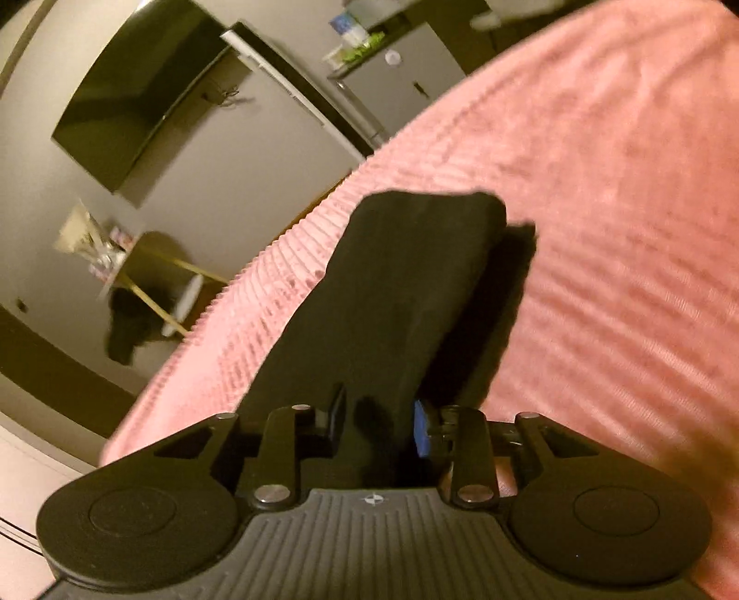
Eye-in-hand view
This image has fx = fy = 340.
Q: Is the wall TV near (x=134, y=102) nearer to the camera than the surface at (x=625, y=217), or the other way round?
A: the surface at (x=625, y=217)
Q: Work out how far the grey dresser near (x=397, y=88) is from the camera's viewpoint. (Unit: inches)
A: roughly 43.2 in
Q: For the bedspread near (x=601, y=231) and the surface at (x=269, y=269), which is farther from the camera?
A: the surface at (x=269, y=269)
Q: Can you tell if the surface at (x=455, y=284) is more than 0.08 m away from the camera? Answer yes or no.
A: yes
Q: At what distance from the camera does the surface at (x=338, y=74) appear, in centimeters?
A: roughly 108.1 cm
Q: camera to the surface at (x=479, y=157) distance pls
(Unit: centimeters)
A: roughly 25.4 cm
